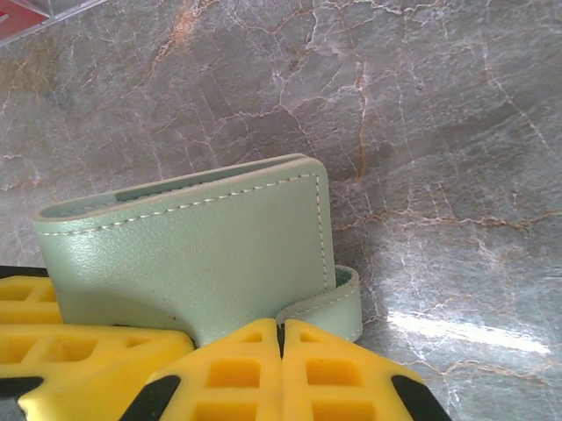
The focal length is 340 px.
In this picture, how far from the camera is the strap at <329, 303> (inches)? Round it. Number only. 4
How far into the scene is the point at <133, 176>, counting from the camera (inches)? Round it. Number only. 7
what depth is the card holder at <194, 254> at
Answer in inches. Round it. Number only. 3
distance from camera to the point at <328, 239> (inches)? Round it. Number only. 4
